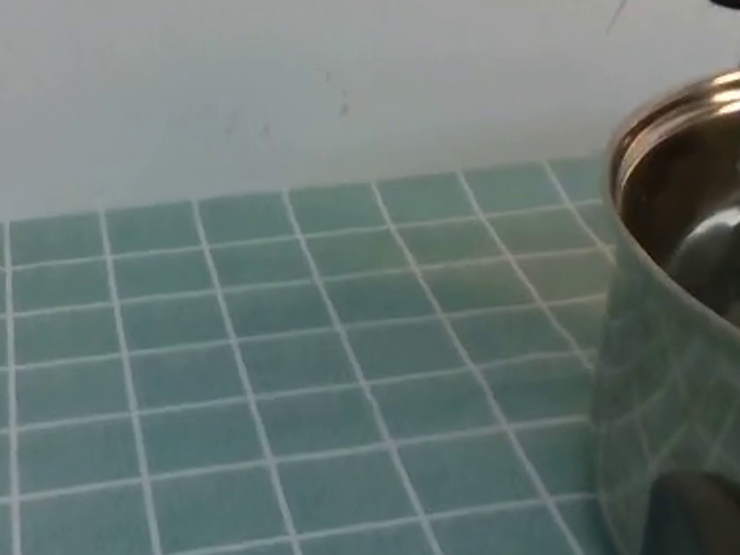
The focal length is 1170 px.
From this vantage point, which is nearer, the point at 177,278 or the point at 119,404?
the point at 119,404

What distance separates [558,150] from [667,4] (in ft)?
0.331

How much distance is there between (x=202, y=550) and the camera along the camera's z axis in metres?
0.440

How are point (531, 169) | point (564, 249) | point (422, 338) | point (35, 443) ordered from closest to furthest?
point (35, 443) < point (422, 338) < point (564, 249) < point (531, 169)

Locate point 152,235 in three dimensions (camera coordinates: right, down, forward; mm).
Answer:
(-118, -23, 630)

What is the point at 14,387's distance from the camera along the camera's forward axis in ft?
1.699

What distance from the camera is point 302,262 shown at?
0.612 meters

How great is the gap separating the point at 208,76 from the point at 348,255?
0.400 ft

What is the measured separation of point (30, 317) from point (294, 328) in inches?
5.11

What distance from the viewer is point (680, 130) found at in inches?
18.16

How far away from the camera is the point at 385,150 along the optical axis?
2.228 feet

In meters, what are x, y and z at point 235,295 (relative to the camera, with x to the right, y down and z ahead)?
(-0.067, 0.009, 0.585)

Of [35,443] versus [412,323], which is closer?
[35,443]

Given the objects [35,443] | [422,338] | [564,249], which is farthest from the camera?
[564,249]

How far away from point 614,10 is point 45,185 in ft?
1.084

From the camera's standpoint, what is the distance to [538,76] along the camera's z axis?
68.0cm

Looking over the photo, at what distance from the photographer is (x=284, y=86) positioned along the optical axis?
25.11 inches

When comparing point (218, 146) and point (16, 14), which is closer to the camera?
point (16, 14)

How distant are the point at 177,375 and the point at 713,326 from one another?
267mm

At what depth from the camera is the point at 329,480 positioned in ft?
1.554

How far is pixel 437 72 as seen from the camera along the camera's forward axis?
0.660m

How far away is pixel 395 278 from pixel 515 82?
15.2 centimetres

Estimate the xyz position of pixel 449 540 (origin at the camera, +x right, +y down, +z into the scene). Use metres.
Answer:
(0.030, 0.099, 0.449)
